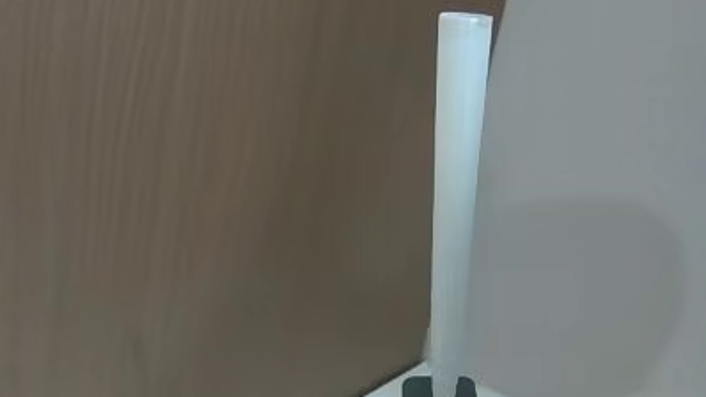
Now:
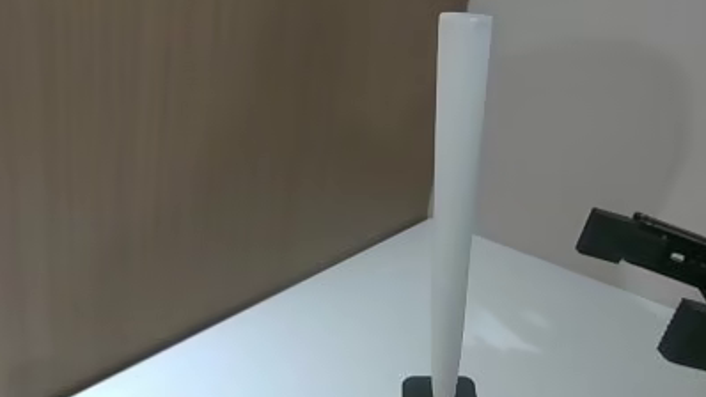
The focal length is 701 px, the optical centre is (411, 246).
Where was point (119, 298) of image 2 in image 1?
out of view
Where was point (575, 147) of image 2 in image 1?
[574, 297]
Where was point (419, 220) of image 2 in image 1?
[416, 360]
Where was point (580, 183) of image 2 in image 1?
[579, 332]
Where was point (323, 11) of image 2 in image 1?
[334, 174]
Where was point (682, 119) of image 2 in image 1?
[679, 276]
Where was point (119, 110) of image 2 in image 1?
[132, 285]
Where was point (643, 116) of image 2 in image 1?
[641, 270]
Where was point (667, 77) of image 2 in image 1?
[665, 235]
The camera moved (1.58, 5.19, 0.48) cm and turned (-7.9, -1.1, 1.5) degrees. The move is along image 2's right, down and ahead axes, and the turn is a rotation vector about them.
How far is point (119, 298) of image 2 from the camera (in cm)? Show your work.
In image 1: out of view, so can't triangulate
Estimated depth ≈ 48.2 cm
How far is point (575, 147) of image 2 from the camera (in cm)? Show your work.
In image 1: (574, 297)
Lens distortion: small
With the camera's turn undone = (574, 297) rotated by (7.9, 1.1, -1.5) degrees = (588, 196)
Shift in y = 196 − 147 = 49 px
Pixels from centre = 196 − 246 = -50 px
Depth = (focal length × move down − pixels from centre × move ahead) ÷ shift = (701 × 5.19 − (-50) × 0.48) ÷ 49 = (3638.19 − (-24)) ÷ 49 = 3662.19 ÷ 49 = 74.7 cm
